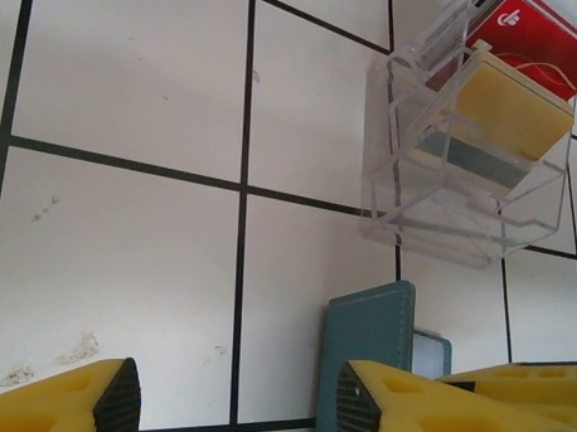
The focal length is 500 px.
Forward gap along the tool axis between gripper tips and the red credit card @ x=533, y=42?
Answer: 182mm
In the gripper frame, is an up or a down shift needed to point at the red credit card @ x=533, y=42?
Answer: up
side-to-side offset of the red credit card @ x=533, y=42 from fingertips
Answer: right by 145mm
